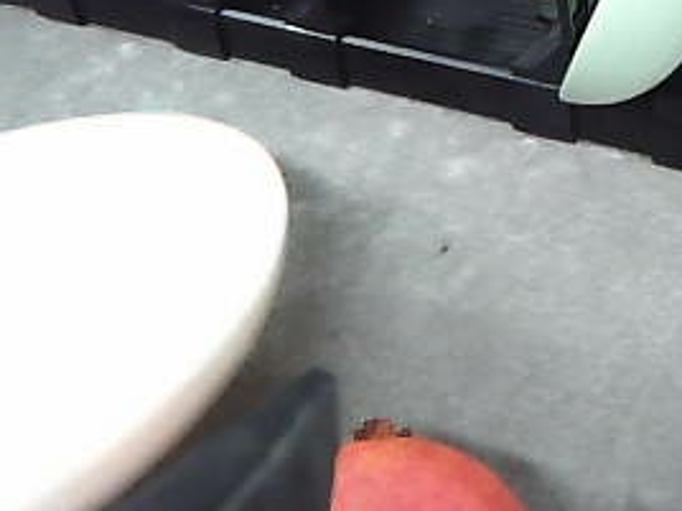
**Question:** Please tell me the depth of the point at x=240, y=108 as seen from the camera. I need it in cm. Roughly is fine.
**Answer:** 43

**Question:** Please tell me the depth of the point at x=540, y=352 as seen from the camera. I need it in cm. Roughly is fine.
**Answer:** 34

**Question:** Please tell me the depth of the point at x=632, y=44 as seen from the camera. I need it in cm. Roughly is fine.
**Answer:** 27

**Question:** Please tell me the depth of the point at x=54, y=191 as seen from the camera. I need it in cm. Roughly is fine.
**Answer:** 40

